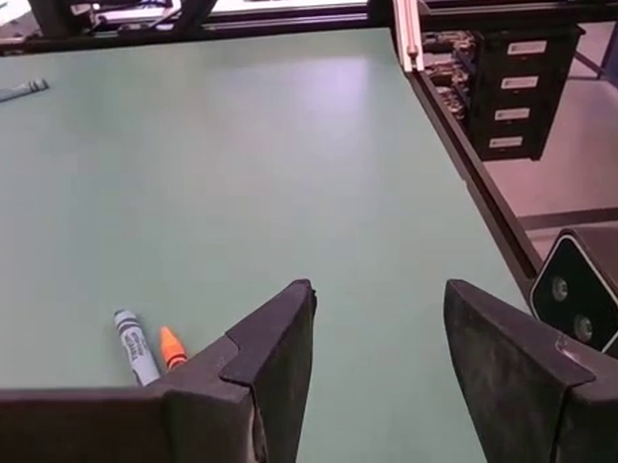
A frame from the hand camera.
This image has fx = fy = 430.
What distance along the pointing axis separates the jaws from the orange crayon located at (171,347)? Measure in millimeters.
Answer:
56 mm.
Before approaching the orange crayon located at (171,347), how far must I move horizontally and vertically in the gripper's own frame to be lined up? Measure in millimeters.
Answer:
Left by 80 mm; down by 54 mm.
